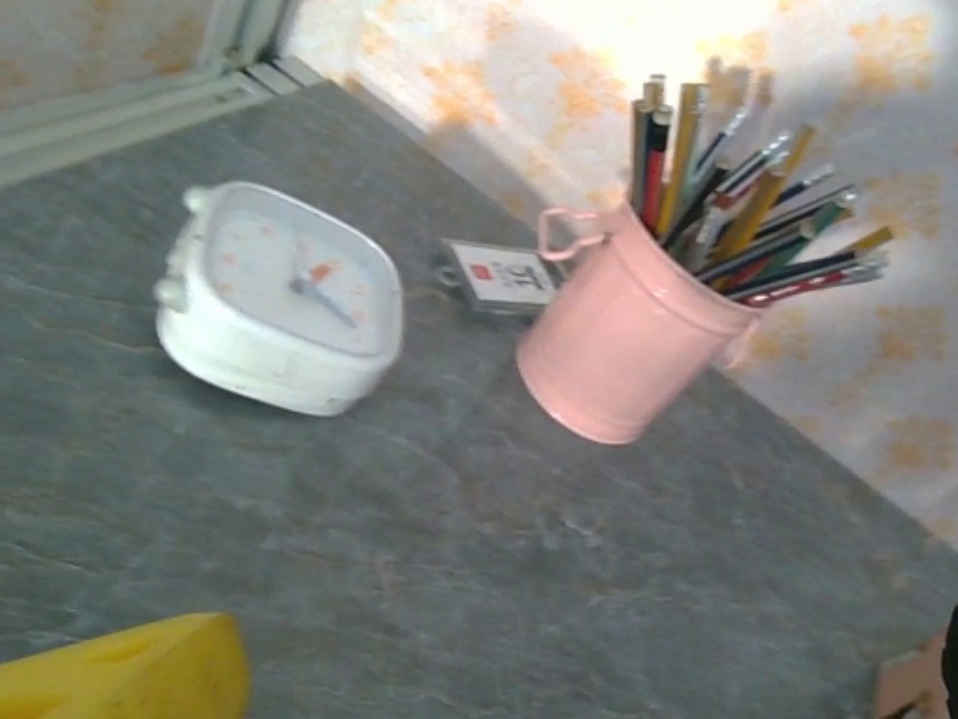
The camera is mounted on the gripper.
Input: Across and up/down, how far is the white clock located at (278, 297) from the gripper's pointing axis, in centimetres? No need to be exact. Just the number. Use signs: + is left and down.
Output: [+13, +3]
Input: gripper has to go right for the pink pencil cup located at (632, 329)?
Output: yes
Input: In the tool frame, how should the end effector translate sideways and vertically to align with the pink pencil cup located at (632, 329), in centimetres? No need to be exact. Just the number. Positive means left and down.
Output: [-2, +7]
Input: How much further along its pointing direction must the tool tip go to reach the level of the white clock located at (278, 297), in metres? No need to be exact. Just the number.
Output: 0.21
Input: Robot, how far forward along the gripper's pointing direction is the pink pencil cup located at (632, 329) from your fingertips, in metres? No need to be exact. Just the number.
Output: 0.27
